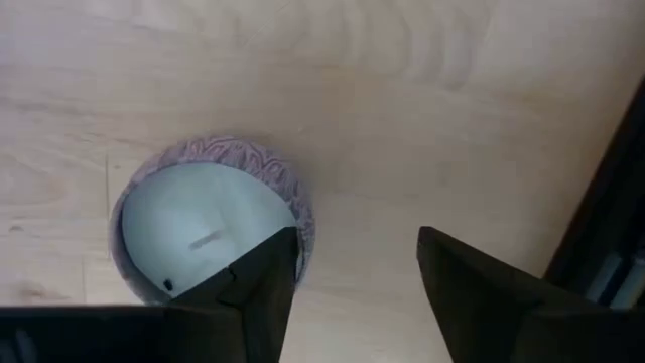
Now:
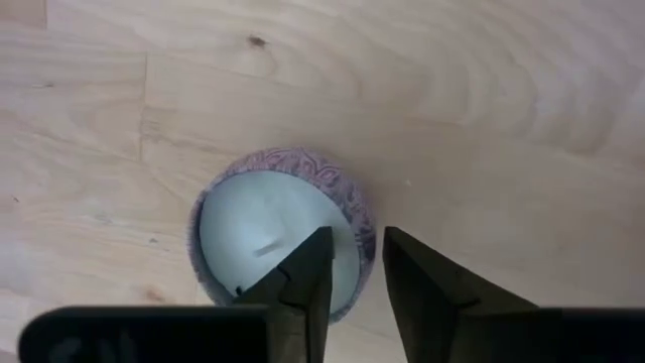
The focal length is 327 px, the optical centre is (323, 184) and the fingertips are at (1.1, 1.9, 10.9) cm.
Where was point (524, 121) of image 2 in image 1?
[400, 59]
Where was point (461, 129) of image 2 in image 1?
[345, 72]
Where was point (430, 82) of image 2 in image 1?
[312, 21]
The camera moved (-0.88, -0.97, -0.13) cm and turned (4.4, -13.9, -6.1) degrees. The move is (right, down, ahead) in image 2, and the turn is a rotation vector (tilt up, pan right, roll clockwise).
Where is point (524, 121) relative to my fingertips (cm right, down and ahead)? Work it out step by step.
In image 1: (400, 59)
Lens distortion: small
With the camera's turn undone = (400, 59) rotated by (-4.4, 13.9, 6.1) degrees = (500, 90)
Parallax in y = 90 - 121 = -31 px
Pixels from centre = 90 - 184 = -94 px
Depth = (focal length * move down - pixels from centre * move ahead) / parallax = (327 * (-0.97) - (-94) * (-0.13)) / (-31) = (-317.19 - 12.22) / (-31) = -329.41 / (-31) = 10.6 cm
Right of the camera = (x - centre x) * depth / focal length = (524 - 323) * 10.6 / 327 = 6.5 cm
Down from the camera = (y - centre y) * depth / focal length = (121 - 184) * 10.6 / 327 = -2.0 cm
From the fingertips = (right, down, depth) - fingertips = (6.5, -2.0, 10.6) - (1.1, 1.9, 10.9) = (5.4, -3.9, -0.3) cm
Between the fingers? no
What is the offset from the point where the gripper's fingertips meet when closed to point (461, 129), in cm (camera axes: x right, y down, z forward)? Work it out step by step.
In image 1: (345, 72)
Lens distortion: small
With the camera's turn undone = (345, 72) rotated by (-4.4, 13.9, 6.1) degrees = (437, 102)
Parallax in y = 102 - 129 = -27 px
Pixels from centre = 102 - 184 = -82 px
Depth = (focal length * move down - pixels from centre * move ahead) / parallax = (327 * (-0.97) - (-82) * (-0.13)) / (-27) = (-317.19 - 10.66) / (-27) = -327.85 / (-27) = 12.1 cm
Right of the camera = (x - centre x) * depth / focal length = (461 - 323) * 12.1 / 327 = 5.1 cm
Down from the camera = (y - centre y) * depth / focal length = (129 - 184) * 12.1 / 327 = -2.0 cm
From the fingertips = (right, down, depth) - fingertips = (5.1, -2.0, 12.1) - (1.1, 1.9, 10.9) = (4.0, -3.9, 1.2) cm
Between the fingers? no
